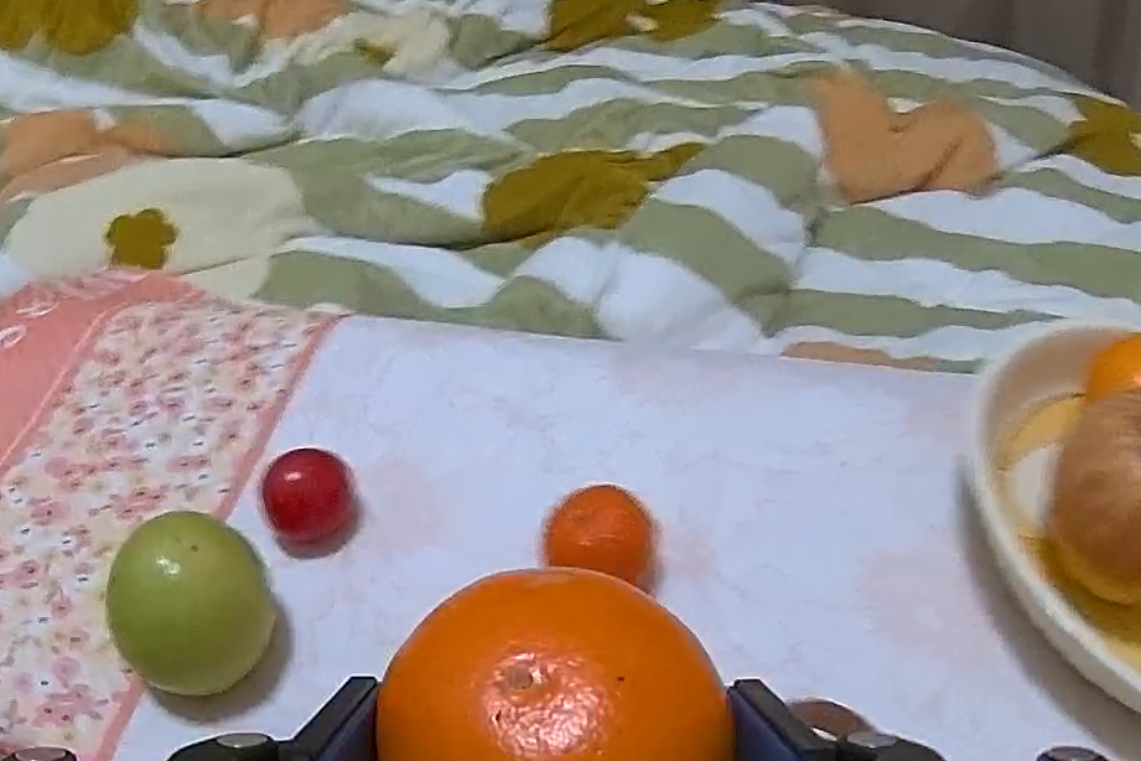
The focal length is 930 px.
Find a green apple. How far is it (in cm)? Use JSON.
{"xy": [188, 601], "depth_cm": 24.4}
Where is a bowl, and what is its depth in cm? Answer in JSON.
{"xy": [1048, 366], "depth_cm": 33.4}
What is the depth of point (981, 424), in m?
0.297
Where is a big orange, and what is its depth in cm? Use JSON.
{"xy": [553, 724], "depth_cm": 11.4}
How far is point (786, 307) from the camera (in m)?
0.701
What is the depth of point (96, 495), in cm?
32.6
